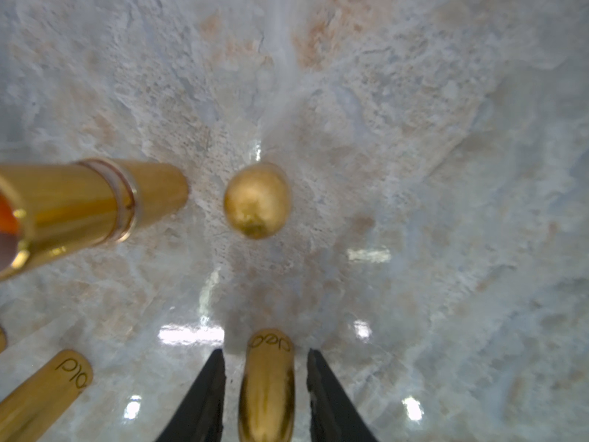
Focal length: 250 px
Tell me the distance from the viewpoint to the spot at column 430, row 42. 8.5 cm
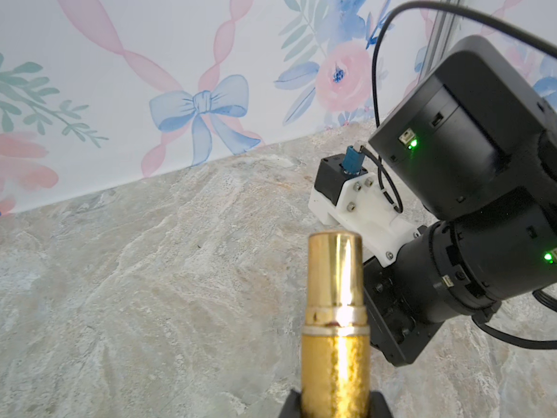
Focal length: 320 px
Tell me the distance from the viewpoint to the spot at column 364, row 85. 63.0 cm
